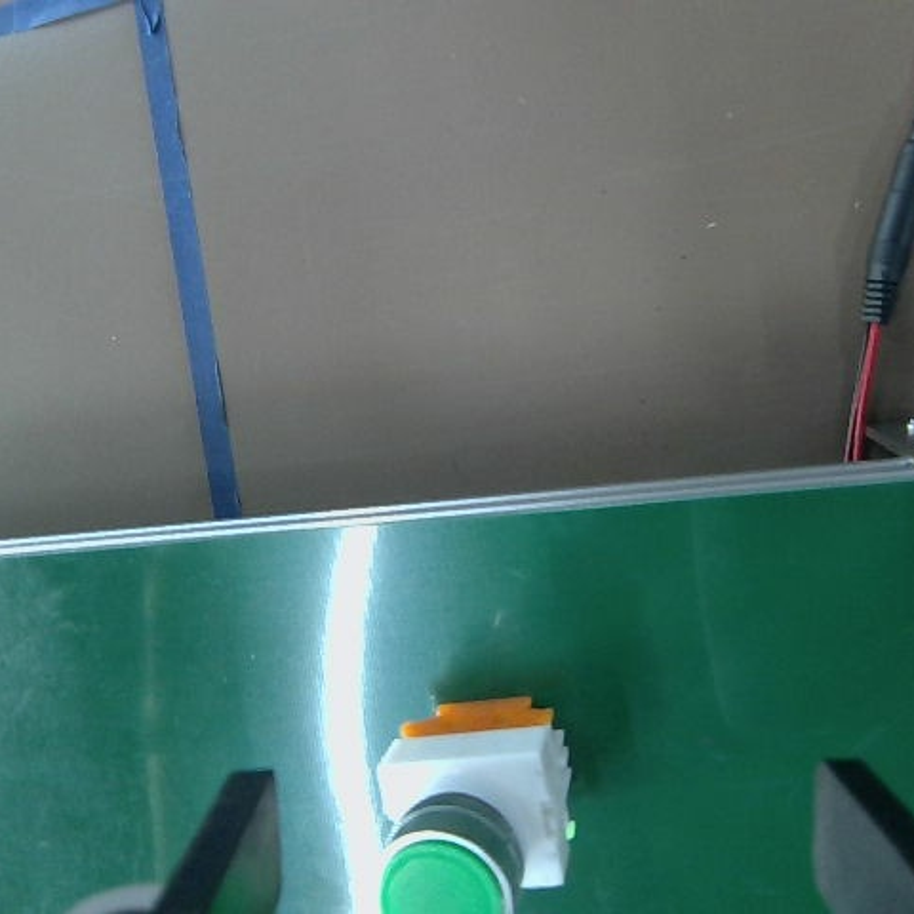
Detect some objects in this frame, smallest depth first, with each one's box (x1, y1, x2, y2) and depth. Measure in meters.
white plastic block: [377, 725, 571, 887]; 0.195 m
orange plastic block: [400, 697, 554, 739]; 0.214 m

